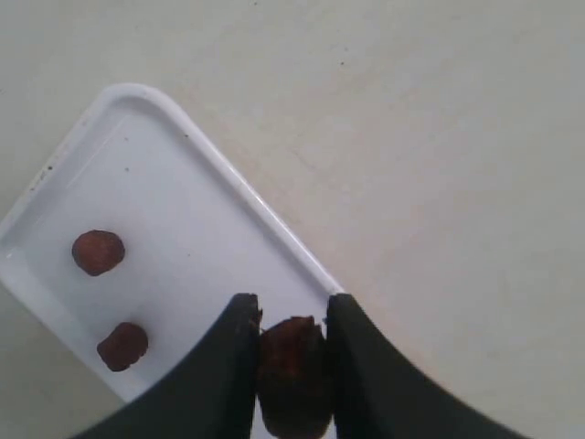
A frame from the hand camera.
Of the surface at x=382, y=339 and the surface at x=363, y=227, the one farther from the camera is the surface at x=363, y=227.
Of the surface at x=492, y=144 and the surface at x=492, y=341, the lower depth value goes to the surface at x=492, y=144.
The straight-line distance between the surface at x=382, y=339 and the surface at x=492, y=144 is twelve centimetres.
